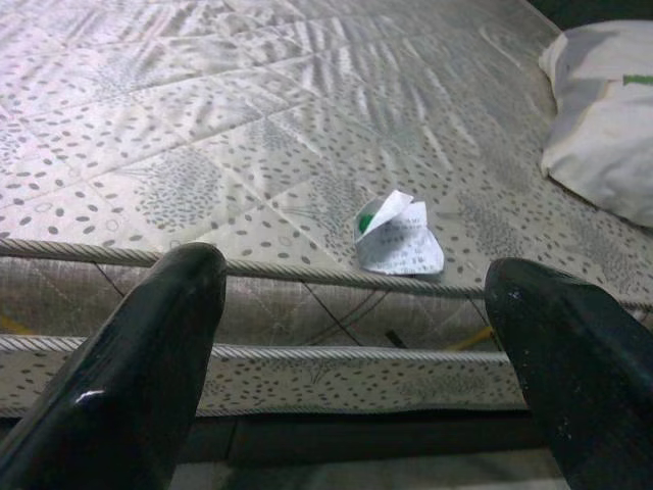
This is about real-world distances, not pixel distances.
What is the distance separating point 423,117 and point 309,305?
0.357 m

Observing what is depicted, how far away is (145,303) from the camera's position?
7.0 cm

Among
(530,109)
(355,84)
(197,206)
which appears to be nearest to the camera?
(197,206)

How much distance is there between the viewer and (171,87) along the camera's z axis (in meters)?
0.453

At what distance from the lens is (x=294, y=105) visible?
49.3 cm

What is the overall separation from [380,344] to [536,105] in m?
0.602

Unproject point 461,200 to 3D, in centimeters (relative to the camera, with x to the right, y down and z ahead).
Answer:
(14.3, -5.2, 45.4)

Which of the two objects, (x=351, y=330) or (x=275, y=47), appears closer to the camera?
(x=351, y=330)

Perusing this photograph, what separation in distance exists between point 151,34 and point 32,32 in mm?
127

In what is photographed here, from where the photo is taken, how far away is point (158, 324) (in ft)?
0.217

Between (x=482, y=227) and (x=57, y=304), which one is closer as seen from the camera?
(x=57, y=304)

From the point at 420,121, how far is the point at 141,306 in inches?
21.30

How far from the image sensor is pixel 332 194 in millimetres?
400

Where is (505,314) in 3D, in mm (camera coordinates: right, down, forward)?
(40, 15, 94)

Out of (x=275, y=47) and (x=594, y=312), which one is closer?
(x=594, y=312)

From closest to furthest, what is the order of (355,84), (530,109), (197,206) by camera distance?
(197,206) → (355,84) → (530,109)

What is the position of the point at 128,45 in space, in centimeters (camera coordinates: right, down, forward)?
(-24.2, -24.2, 48.9)

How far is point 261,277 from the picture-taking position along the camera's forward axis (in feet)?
1.047

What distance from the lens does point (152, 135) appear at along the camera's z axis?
0.390m

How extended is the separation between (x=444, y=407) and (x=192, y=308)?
48.6 cm

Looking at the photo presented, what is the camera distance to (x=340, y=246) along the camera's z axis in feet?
1.172

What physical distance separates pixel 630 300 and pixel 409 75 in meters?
0.444

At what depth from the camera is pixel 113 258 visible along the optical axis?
0.292 metres
